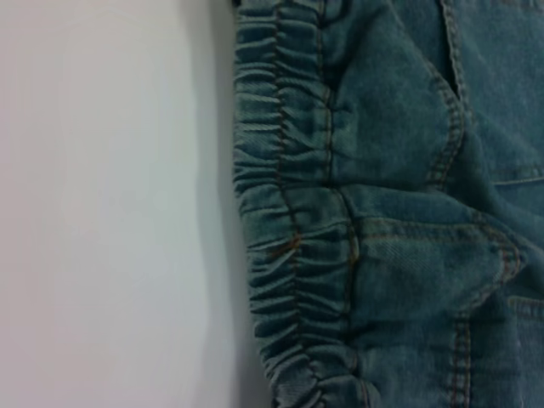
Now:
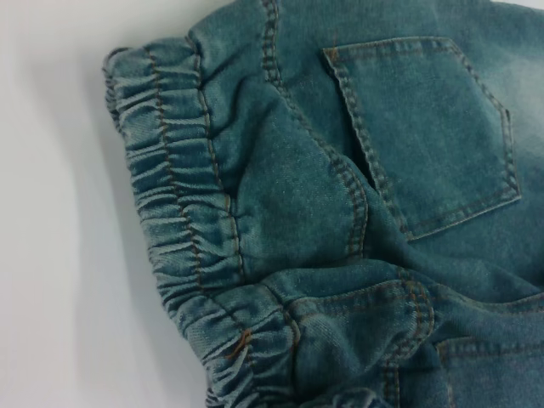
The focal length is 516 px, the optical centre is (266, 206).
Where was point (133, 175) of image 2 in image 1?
[238, 42]
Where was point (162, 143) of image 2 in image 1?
[275, 17]
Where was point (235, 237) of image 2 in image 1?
[328, 130]
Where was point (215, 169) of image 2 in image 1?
[319, 60]
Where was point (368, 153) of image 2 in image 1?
[460, 86]
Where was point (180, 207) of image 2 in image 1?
[276, 88]
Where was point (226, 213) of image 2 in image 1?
[323, 104]
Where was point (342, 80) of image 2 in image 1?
[446, 7]
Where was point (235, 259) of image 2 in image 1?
[324, 154]
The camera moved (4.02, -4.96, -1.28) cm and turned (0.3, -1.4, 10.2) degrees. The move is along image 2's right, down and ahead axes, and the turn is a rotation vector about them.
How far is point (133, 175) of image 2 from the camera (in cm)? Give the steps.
Same point in image 1: (238, 42)
Lens distortion: small
Without the rotation = (238, 42) rotated by (-0.3, 1.4, -10.2) degrees = (222, 52)
Disparity in y = 52 − 175 = -123 px
Pixels from centre = 52 − 206 = -154 px
Depth = (focal length × move down − pixels from centre × move ahead) ÷ disparity = (516 × (-4.96) − (-154) × (-1.28)) ÷ (-123) = (-2559.36 − 197.12) ÷ (-123) = -2756.48 ÷ (-123) = 22.4 cm
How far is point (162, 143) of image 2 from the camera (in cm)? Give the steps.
Same point in image 1: (275, 17)
Lens distortion: small
Without the rotation = (275, 17) rotated by (-0.3, 1.4, -10.2) degrees = (254, 20)
Disparity in y = 20 − 143 = -123 px
Pixels from centre = 20 − 206 = -186 px
Depth = (focal length × move down − pixels from centre × move ahead) ÷ disparity = (516 × (-4.96) − (-186) × (-1.28)) ÷ (-123) = (-2559.36 − 238.08) ÷ (-123) = -2797.44 ÷ (-123) = 22.7 cm
